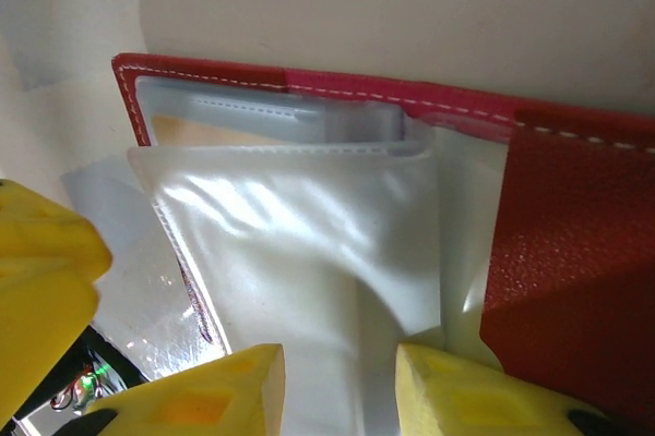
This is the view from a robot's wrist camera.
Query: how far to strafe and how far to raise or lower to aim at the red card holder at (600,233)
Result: Right by 3.3cm; up by 4.5cm
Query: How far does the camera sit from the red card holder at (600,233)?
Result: 5.5cm
